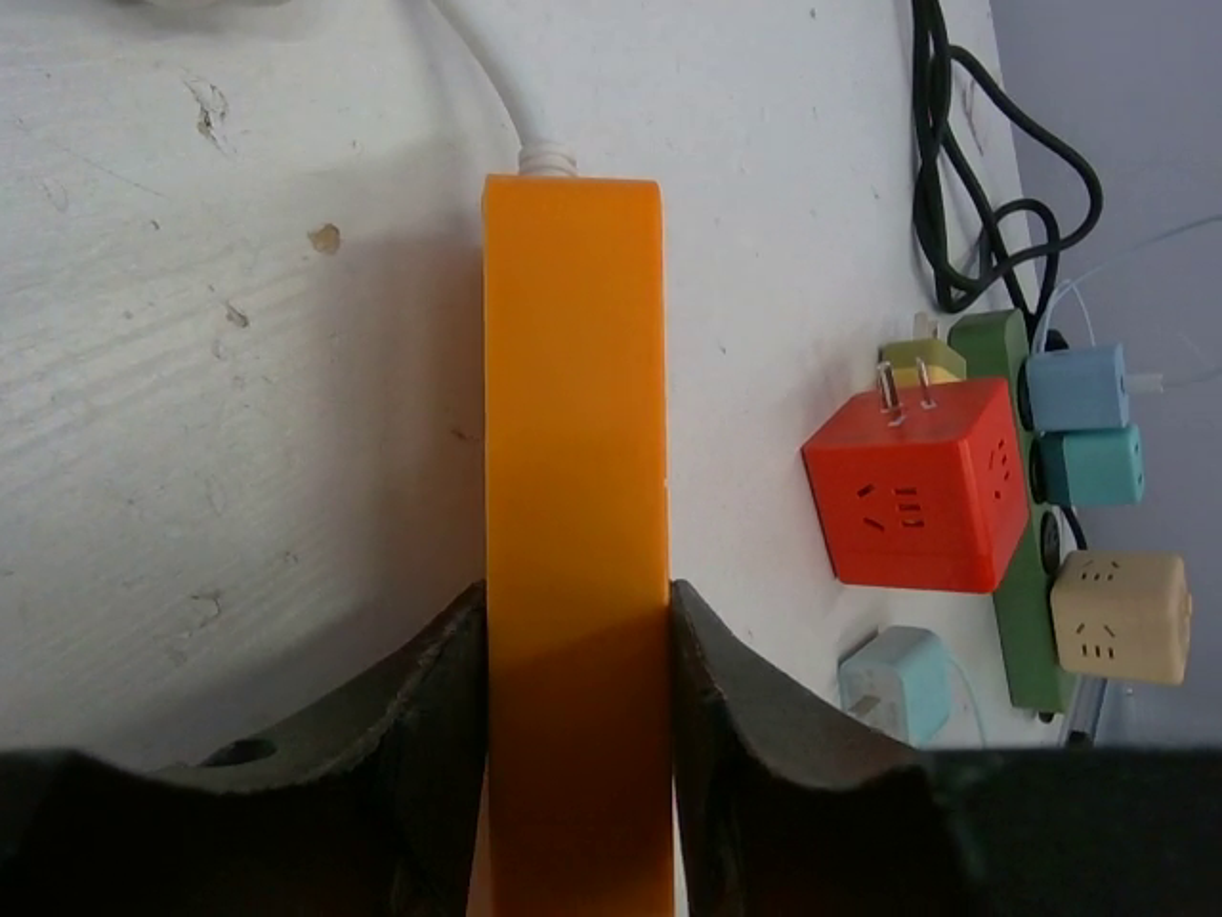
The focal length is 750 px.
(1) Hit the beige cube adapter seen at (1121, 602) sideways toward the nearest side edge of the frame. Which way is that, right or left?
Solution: Right.
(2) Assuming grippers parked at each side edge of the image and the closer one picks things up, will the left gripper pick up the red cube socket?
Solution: No.
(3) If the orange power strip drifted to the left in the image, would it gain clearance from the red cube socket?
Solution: Yes.
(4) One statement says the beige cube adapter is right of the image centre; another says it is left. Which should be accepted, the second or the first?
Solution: The first.
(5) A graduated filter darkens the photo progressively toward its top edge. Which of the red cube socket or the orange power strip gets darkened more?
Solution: The orange power strip.
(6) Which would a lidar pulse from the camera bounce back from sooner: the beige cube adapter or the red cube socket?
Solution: The red cube socket.
